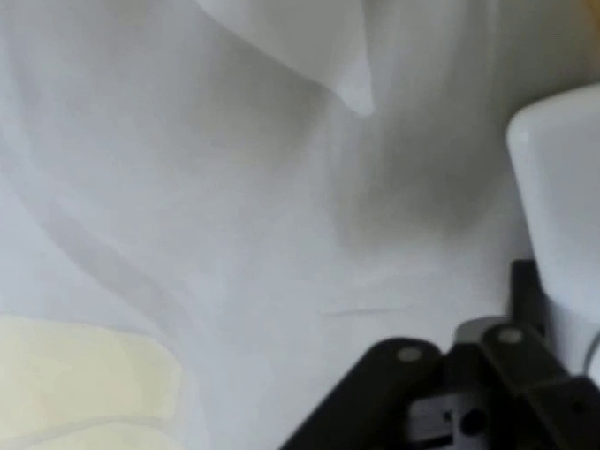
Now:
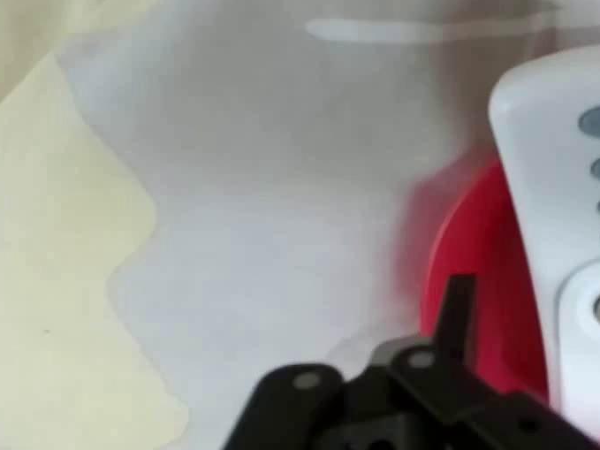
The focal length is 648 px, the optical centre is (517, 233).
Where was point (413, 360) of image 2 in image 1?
on the gripper
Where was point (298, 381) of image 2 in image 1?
on the gripper
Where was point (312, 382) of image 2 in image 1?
on the gripper
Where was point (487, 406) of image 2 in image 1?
on the gripper
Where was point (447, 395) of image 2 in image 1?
on the gripper
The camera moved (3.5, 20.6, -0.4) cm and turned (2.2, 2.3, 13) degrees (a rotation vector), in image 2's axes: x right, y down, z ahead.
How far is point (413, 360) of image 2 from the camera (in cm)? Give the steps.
Same point in image 1: it moves with the camera, so can't triangulate
Depth by eye ~ 11.6 cm
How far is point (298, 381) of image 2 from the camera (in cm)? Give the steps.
Same point in image 1: it moves with the camera, so can't triangulate
Depth by eye ~ 10.7 cm
